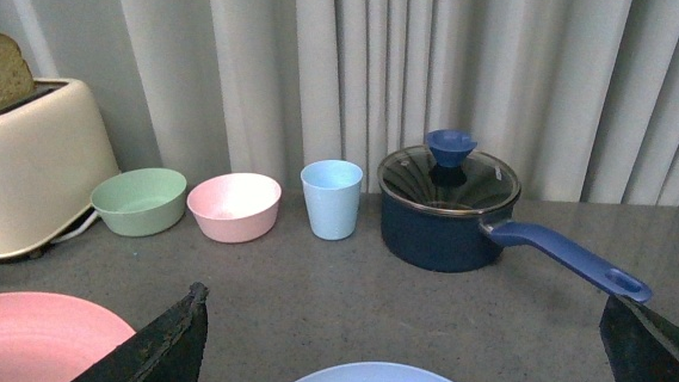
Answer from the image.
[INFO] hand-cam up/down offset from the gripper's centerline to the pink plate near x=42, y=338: 23.9 cm down.
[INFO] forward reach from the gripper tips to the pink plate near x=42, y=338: 21.7 cm.
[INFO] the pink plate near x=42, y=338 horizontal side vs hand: Left.
